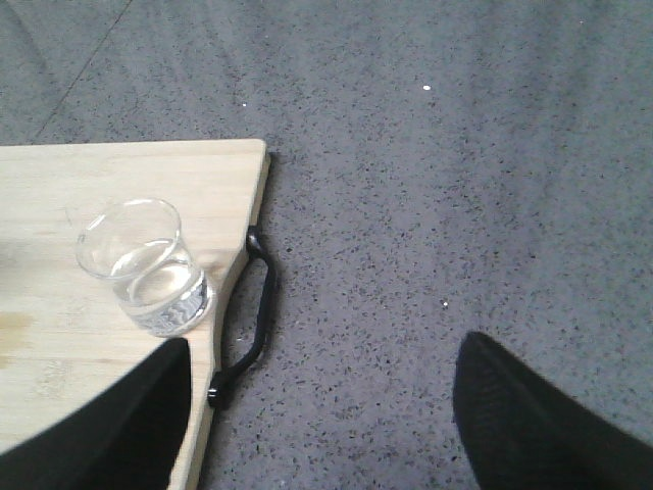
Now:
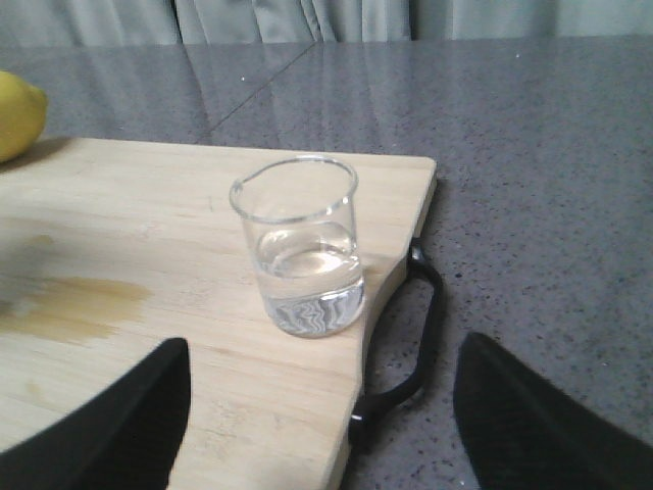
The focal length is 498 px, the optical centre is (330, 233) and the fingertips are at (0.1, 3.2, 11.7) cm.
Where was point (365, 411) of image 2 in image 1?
[219, 384]
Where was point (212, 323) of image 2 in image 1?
[92, 337]
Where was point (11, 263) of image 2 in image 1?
out of view
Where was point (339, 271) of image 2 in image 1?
[184, 289]
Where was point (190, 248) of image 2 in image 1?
[58, 268]
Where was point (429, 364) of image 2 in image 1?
[266, 332]
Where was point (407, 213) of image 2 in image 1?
[243, 204]
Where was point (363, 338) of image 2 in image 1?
[214, 327]
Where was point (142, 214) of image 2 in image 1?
[4, 237]
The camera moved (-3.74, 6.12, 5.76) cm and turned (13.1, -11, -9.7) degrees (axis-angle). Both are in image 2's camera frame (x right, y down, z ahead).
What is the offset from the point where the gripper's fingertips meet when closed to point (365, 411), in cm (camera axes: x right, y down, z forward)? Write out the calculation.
Match in image 1: (219, 384)
Lens distortion: small
Without the rotation = (219, 384) rotated by (-13.1, 11, 9.7) degrees = (275, 498)
Shift in x = 275 − 365 = -90 px
Pixels from centre = 275 − 330 = -55 px
Depth = (focal length × move right − pixels from centre × move ahead) / shift = (498 × (-3.74) − (-55) × 5.76) / (-90) = (-1862.52 − (-316.8)) / (-90) = -1545.72 / (-90) = 17.2 cm
Right of the camera = (x − centre x) × depth / focal length = (365 − 330) × 17.2 / 498 = 1.2 cm
Down from the camera = (y − centre y) × depth / focal length = (411 − 233) × 17.2 / 498 = 6.1 cm
From the fingertips = (right, down, depth) − fingertips = (1.2, 6.1, 17.2) − (0.1, 3.2, 11.7) = (1.1, 2.9, 5.5) cm
Would the fingertips close on that exact spot? no
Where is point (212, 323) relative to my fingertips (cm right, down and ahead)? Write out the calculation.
Match in image 1: (92, 337)
Lens distortion: small
Without the rotation = (92, 337) rotated by (-13.1, 11, 9.7) degrees = (166, 416)
Shift in y = 416 − 323 = 93 px
Pixels from centre = 416 − 233 = 183 px
Depth = (focal length × move down − pixels from centre × move ahead) / shift = (498 × 6.12 − 183 × 5.76) / 93 = (3047.76 − 1054.08) / 93 = 1993.68 / 93 = 21.4 cm
Right of the camera = (x − centre x) × depth / focal length = (212 − 330) × 21.4 / 498 = -5.1 cm
Down from the camera = (y − centre y) × depth / focal length = (323 − 233) × 21.4 / 498 = 3.9 cm
From the fingertips = (right, down, depth) − fingertips = (-5.1, 3.9, 21.4) − (0.1, 3.2, 11.7) = (-5.2, 0.7, 9.7) cm
Would the fingertips close on that exact spot? no
